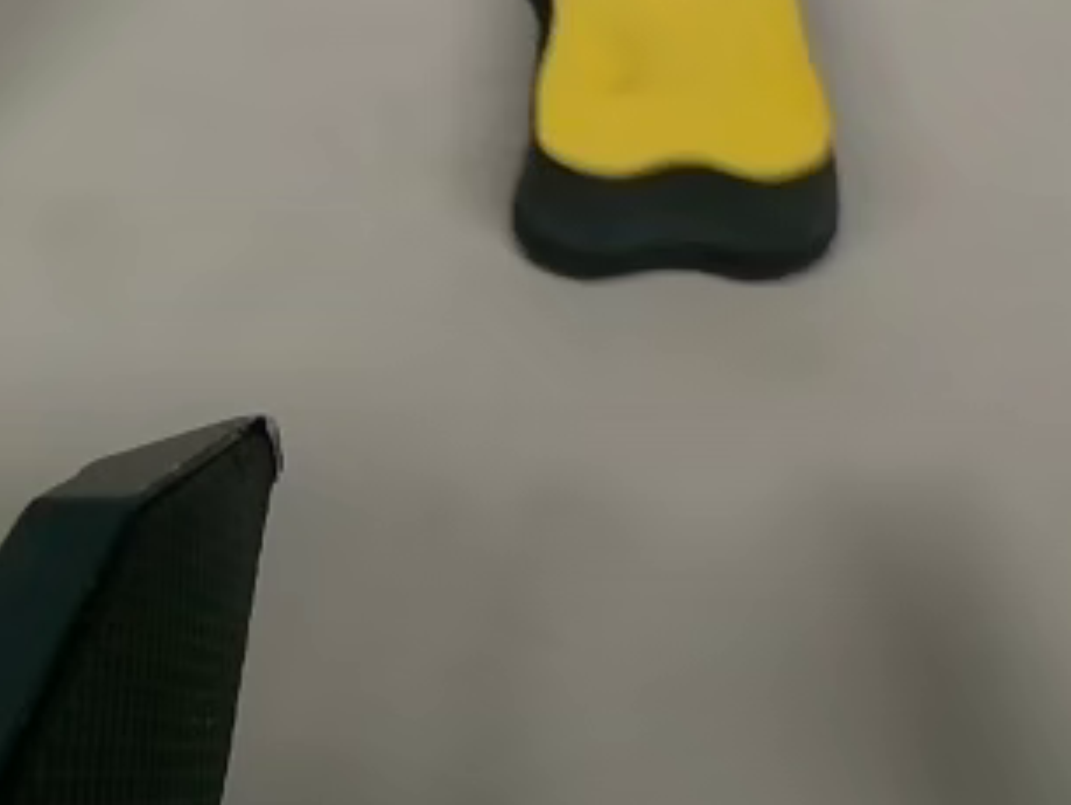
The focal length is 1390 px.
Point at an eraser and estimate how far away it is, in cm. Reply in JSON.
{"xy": [670, 57], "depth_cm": 16.8}
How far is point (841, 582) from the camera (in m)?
0.142
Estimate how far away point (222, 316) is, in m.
0.162
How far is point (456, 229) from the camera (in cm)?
17.1
